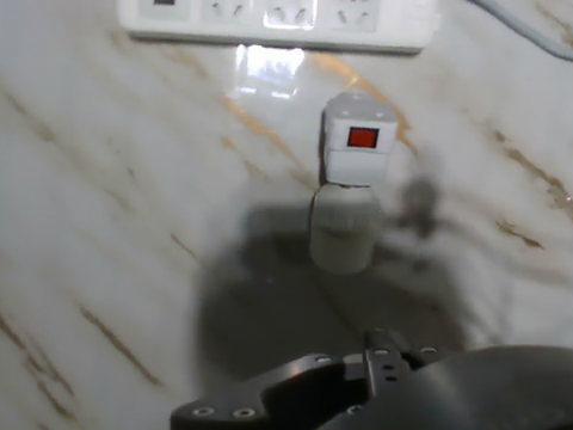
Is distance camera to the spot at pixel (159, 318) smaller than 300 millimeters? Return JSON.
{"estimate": false}
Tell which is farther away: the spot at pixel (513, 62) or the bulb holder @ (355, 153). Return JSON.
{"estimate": "spot at pixel (513, 62)"}
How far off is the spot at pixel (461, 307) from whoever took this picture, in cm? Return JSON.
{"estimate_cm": 43.7}
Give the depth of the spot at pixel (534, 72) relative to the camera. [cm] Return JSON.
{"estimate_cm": 40.2}
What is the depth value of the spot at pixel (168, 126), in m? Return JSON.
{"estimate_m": 0.407}
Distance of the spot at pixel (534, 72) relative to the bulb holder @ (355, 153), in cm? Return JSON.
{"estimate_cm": 16.7}
